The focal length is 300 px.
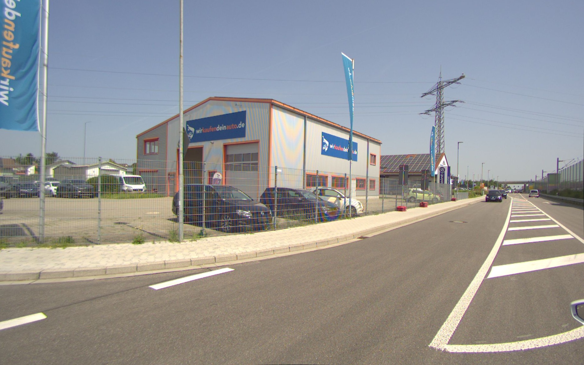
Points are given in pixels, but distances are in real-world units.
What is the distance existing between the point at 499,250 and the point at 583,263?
5.06ft

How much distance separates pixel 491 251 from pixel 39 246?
35.6ft

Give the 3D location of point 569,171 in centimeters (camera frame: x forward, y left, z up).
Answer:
(5976, -5498, 261)

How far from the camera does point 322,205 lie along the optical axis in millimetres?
13071

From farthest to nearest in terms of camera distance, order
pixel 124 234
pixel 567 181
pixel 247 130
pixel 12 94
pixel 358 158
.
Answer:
pixel 567 181
pixel 358 158
pixel 247 130
pixel 124 234
pixel 12 94

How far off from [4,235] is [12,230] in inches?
26.2

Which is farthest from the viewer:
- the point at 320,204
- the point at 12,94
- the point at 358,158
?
the point at 358,158

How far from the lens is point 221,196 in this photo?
876cm

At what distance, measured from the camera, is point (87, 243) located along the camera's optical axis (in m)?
7.41

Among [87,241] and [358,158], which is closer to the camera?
[87,241]

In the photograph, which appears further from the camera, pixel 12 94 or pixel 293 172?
pixel 293 172

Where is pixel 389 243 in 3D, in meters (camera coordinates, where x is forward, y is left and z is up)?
(8.52, -2.70, -1.61)

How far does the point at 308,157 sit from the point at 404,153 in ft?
158

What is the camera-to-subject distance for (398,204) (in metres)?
19.6

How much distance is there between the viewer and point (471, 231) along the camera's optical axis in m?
10.6

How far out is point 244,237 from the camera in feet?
27.7

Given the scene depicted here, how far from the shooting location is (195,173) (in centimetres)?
3360

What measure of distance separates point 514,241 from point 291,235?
654cm

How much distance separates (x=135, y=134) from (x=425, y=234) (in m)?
33.5

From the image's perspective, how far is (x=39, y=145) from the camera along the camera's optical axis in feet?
23.8

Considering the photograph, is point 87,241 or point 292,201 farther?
point 292,201

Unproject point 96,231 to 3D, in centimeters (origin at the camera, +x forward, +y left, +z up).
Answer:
(908, 600, -138)

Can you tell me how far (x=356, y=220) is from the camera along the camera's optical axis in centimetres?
1270
